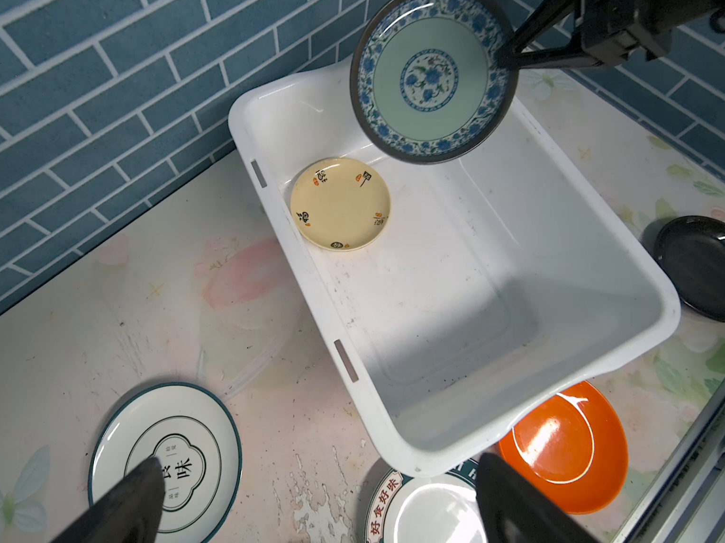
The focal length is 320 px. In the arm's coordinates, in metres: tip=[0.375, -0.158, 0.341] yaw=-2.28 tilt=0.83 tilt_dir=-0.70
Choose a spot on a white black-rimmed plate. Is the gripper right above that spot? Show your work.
White black-rimmed plate: pixel (174, 423)
Where the gripper would land: (317, 429)
Error right in the image ≈ -0.180 m
Error up in the image ≈ 0.009 m
Image right, in the arm's axes = (cos(yaw), sin(yaw)) = (cos(-2.28), sin(-2.28)) = (-0.651, -0.759)
Image up, in the arm's axes = (-sin(yaw), cos(yaw)) = (0.759, -0.651)
Move = error right × image right + error up × image up = -0.180 × (-0.651, -0.759) + 0.009 × (0.759, -0.651) = (0.124, 0.131) m
Goal = tip + move = (0.375, -0.158) + (0.124, 0.131) = (0.499, -0.027) m
Distance to move = √(0.124² + 0.131²) = 0.180 m
Lined up (within 0.02 m)? 0.180 ≥ 0.02, so no
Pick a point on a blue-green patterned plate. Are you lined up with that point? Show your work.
Blue-green patterned plate: pixel (430, 90)
Where the gripper would land: (317, 429)
Error right in the image ≈ 0.113 m
Error up in the image ≈ 0.286 m
Image right, in the arm's axes = (cos(yaw), sin(yaw)) = (cos(-2.28), sin(-2.28)) = (-0.651, -0.759)
Image up, in the arm's axes = (-sin(yaw), cos(yaw)) = (0.759, -0.651)
Move = error right × image right + error up × image up = 0.113 × (-0.651, -0.759) + 0.286 × (0.759, -0.651) = (0.144, -0.272) m
Goal = tip + move = (0.375, -0.158) + (0.144, -0.272) = (0.519, -0.430) m
Distance to move = √(0.144² + (-0.272)²) = 0.308 m
Lined up (within 0.02 m)? 0.308 ≥ 0.02, so no
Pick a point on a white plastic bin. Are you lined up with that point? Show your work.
White plastic bin: pixel (505, 295)
Where the gripper would land: (317, 429)
Error right in the image ≈ 0.266 m
Error up in the image ≈ 0.158 m
Image right, in the arm's axes = (cos(yaw), sin(yaw)) = (cos(-2.28), sin(-2.28)) = (-0.651, -0.759)
Image up, in the arm's axes = (-sin(yaw), cos(yaw)) = (0.759, -0.651)
Move = error right × image right + error up × image up = 0.266 × (-0.651, -0.759) + 0.158 × (0.759, -0.651) = (-0.053, -0.305) m
Goal = tip + move = (0.375, -0.158) + (-0.053, -0.305) = (0.322, -0.463) m
Distance to move = √((-0.053)² + (-0.305)²) = 0.310 m
Lined up (within 0.02 m)? 0.310 ≥ 0.02, so no
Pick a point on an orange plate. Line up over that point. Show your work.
Orange plate: pixel (565, 447)
Where the gripper would land: (317, 429)
Error right in the image ≈ 0.306 m
Error up in the image ≈ -0.022 m
Image right, in the arm's axes = (cos(yaw), sin(yaw)) = (cos(-2.28), sin(-2.28)) = (-0.651, -0.759)
Image up, in the arm's axes = (-sin(yaw), cos(yaw)) = (0.759, -0.651)
Move = error right × image right + error up × image up = 0.306 × (-0.651, -0.759) + (-0.022) × (0.759, -0.651) = (-0.216, -0.218) m
Goal = tip + move = (0.375, -0.158) + (-0.216, -0.218) = (0.159, -0.376) m
Distance to move = √((-0.216)² + (-0.218)²) = 0.307 m
Lined up before the move (within 0.02 m)? 0.307 ≥ 0.02, so no
